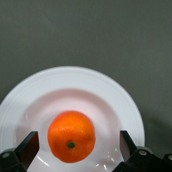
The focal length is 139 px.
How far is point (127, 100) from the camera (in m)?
0.205
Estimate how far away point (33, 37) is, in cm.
21.8
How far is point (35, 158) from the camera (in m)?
0.212
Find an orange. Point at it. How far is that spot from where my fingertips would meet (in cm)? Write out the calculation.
Where the fingertips would meet: at (79, 139), depth ≈ 16.4 cm
Orange: at (71, 137), depth ≈ 17.2 cm
Ahead = object depth - fingertip depth = 17.2 - 16.4 = 0.8 cm
Right of the fingertips ≈ -1.1 cm
Down from the fingertips ≈ -0.1 cm
Distance = √(ahead² + right² + down²) = √(0.8² + (-1.1)² + (-0.1)²) = 1.4 cm
